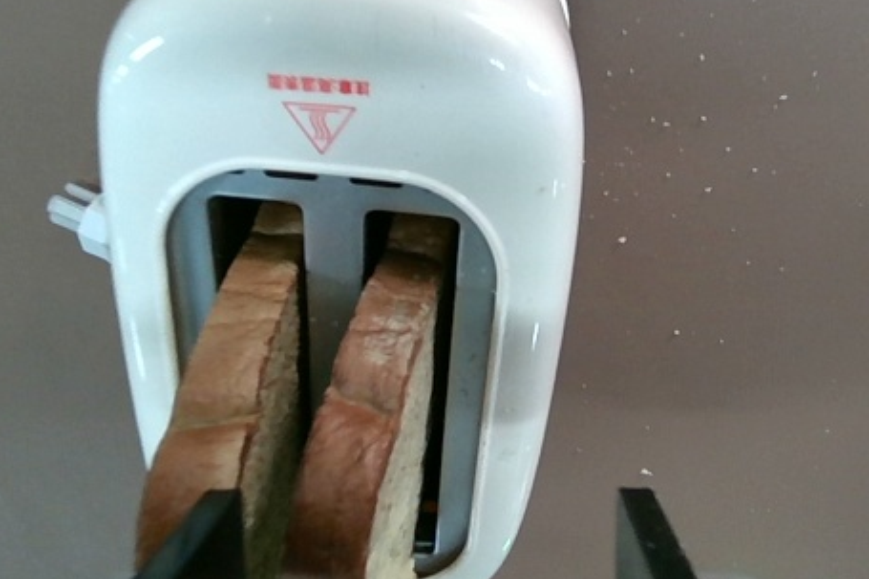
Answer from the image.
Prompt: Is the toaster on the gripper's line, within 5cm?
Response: no

